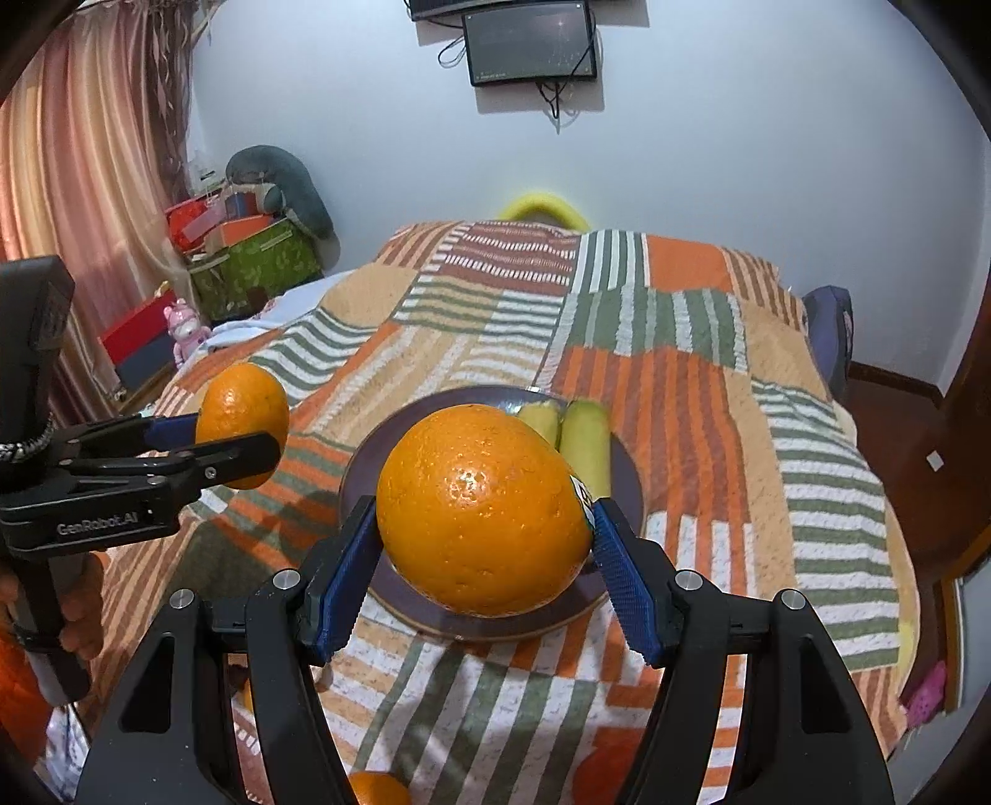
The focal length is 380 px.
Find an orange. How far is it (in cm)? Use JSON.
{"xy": [483, 524], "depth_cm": 8.9}
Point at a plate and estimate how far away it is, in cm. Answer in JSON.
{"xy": [390, 588], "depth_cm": 19.5}
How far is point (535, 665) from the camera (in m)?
0.17
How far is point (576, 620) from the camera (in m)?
0.18
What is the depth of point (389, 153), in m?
1.17
